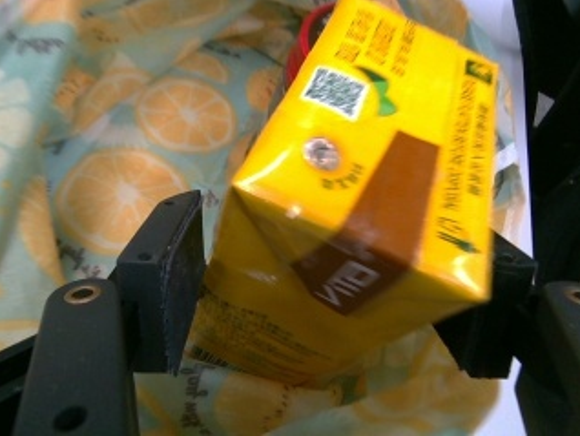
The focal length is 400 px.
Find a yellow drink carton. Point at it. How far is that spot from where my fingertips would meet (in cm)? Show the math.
Where the fingertips would meet: pixel (299, 224), depth ≈ 11.2 cm
Yellow drink carton: pixel (351, 194), depth ≈ 5.9 cm
Ahead = object depth − fingertip depth = 5.9 − 11.2 = -5.3 cm
Right of the fingertips ≈ 0.3 cm
Down from the fingertips ≈ -0.5 cm
Distance = √(ahead² + right² + down²) = √((-5.3)² + 0.3² + (-0.5)²) = 5.3 cm
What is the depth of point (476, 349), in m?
0.076
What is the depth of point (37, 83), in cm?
11.1
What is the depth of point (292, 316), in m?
0.082
